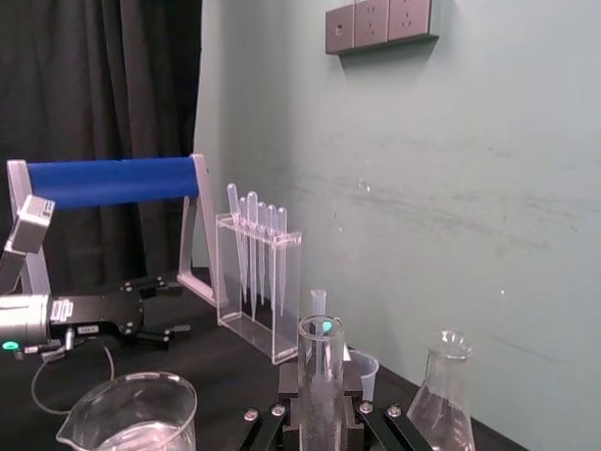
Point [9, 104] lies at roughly 42.4 inches from the camera.
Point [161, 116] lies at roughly 38.7 inches from the camera.
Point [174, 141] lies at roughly 40.4 inches from the camera.
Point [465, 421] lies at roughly 14.1 inches from the camera.
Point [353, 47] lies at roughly 33.1 inches from the camera.
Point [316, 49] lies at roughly 38.6 inches from the camera.
